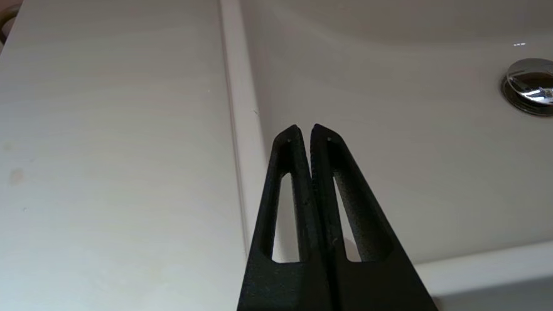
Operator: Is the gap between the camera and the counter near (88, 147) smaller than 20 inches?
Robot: yes
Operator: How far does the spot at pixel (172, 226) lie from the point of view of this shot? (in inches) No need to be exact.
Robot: 11 inches
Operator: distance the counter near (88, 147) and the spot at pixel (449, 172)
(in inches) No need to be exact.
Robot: 12 inches
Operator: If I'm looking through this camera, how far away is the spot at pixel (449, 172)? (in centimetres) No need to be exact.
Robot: 36 centimetres
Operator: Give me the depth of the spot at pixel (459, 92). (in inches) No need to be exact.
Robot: 17 inches
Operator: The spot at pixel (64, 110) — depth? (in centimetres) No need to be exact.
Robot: 34 centimetres
